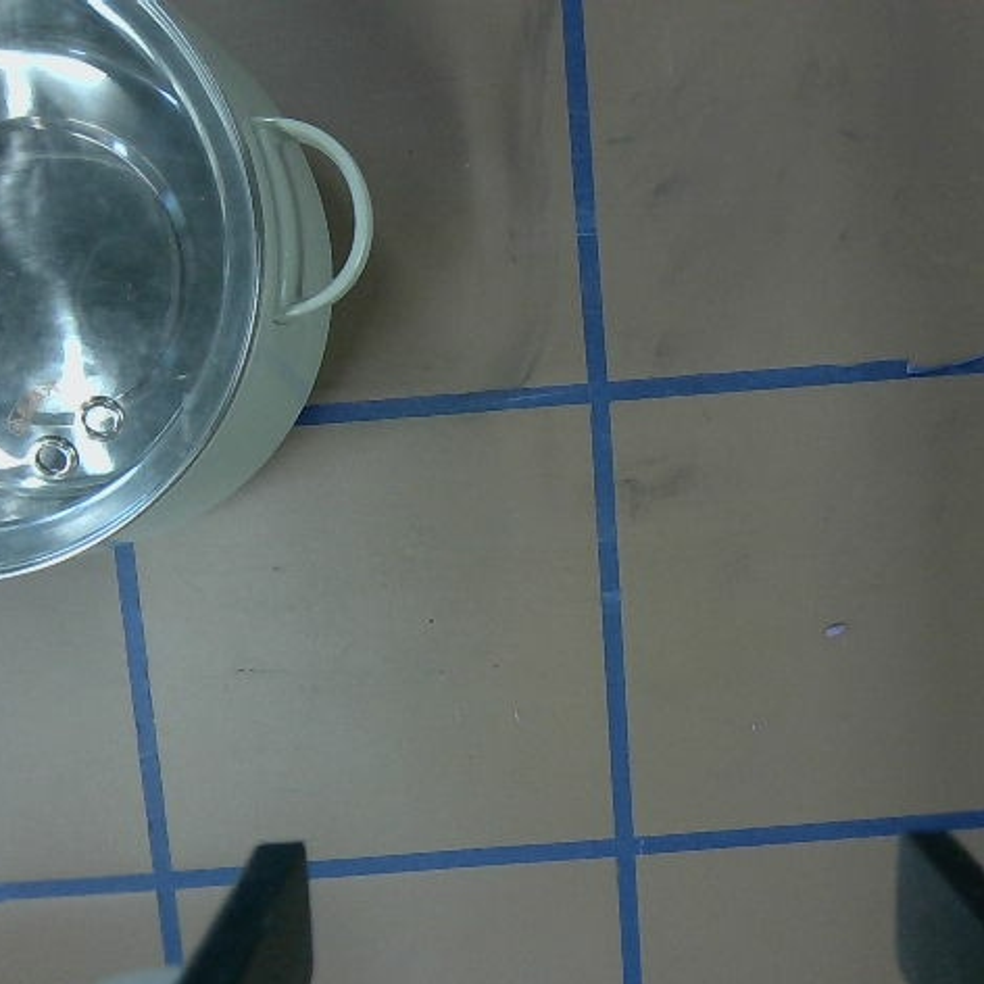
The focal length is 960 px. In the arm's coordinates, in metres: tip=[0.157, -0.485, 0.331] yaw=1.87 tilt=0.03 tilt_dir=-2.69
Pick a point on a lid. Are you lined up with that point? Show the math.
Lid: at (42, 290)
Where the gripper would land: (553, 573)
Offset right in the image ~ -0.193 m
Offset up in the image ~ 0.128 m
Image right, in the arm's axes = (cos(yaw), sin(yaw)) = (cos(1.87), sin(1.87)) = (-0.295, 0.956)
Image up, in the arm's axes = (-sin(yaw), cos(yaw)) = (-0.956, -0.295)
Move = offset right * image right + offset up * image up = -0.193 * (-0.295, 0.956) + 0.128 * (-0.956, -0.295) = (-0.065, -0.222) m
Goal = tip + move = (0.157, -0.485) + (-0.065, -0.222) = (0.092, -0.707) m
Distance to move = sqrt((-0.065)**2 + (-0.222)**2) = 0.231 m
Lined up (within 0.02 m)? 0.231 >= 0.02, so no
